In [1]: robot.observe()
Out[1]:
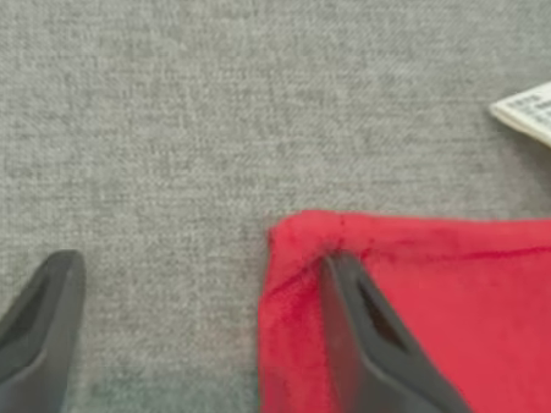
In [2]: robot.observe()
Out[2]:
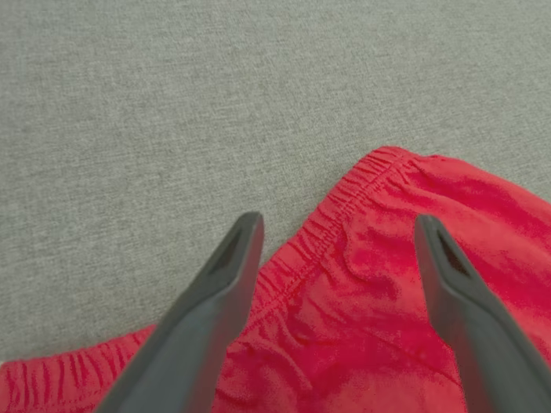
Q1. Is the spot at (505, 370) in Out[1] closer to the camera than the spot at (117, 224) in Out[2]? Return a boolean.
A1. True

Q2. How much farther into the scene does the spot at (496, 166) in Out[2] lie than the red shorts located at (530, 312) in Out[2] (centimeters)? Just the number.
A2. 4.9

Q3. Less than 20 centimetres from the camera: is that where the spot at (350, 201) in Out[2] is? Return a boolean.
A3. True

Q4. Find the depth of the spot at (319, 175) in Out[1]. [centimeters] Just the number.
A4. 11.4

